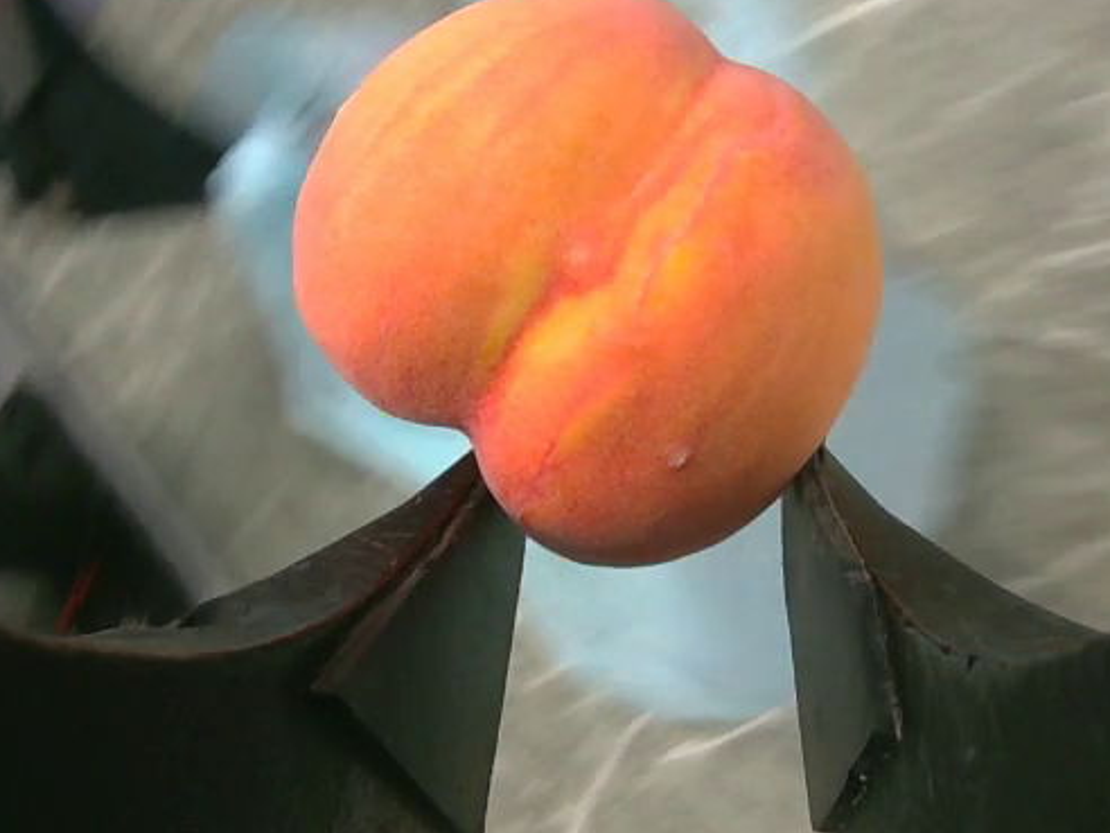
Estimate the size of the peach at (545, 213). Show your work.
True size ~ 7.2 cm
Opposite edges: (375, 71), (820, 444)
Size in pixels = sqrt((820 - 375)**2 + (444 - 71)**2) = 581 px
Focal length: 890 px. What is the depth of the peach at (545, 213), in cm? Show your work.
Distance = focal length * true size / size in pixels = 890 * 7.2 / 581 = 11.0 cm
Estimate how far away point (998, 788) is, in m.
0.053
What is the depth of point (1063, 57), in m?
0.378
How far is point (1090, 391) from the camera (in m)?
0.347
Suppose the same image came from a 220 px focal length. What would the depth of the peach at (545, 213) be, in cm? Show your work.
Distance = focal length * true size / size in pixels = 220 * 7.2 / 581 = 2.7 cm
